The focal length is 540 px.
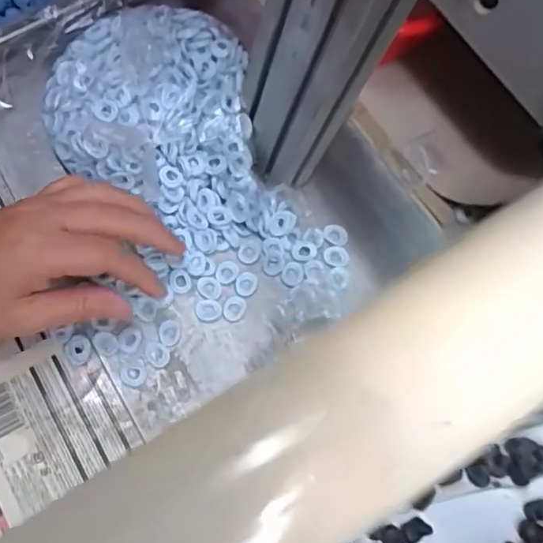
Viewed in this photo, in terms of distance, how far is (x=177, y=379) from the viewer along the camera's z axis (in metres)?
0.342

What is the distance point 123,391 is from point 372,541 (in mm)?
174

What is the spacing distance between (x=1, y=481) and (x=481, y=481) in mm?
296

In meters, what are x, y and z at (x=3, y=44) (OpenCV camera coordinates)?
(-0.189, -0.159, 0.342)

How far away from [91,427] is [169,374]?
61 millimetres

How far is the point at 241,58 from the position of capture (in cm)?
36.2

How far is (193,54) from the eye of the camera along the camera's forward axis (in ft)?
1.152

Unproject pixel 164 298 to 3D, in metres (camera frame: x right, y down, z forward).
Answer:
(-0.076, 0.017, 0.353)

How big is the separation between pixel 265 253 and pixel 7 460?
216 mm

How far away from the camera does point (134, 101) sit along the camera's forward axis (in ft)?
1.124

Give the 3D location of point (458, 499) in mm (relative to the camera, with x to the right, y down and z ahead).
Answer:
(107, 140, 367)

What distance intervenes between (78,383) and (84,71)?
21.2 centimetres

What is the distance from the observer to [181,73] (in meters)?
0.348

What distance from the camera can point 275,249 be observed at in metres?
0.380

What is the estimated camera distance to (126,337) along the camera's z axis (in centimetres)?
33.6

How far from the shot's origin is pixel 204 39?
0.355m

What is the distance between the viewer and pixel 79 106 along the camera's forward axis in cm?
33.9
